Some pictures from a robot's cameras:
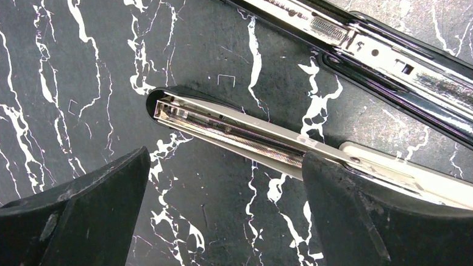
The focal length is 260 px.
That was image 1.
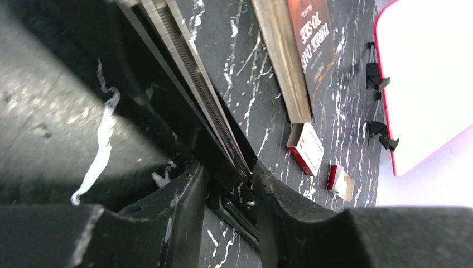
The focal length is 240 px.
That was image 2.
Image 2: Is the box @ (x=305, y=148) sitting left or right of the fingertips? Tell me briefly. Going by the photo, right.
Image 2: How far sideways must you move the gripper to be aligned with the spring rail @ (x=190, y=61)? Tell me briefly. About 1.6 cm left.
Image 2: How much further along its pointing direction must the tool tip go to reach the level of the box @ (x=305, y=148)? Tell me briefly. That'd be 7.0 cm.
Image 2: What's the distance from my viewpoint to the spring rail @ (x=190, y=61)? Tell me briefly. 10.5 cm or so.
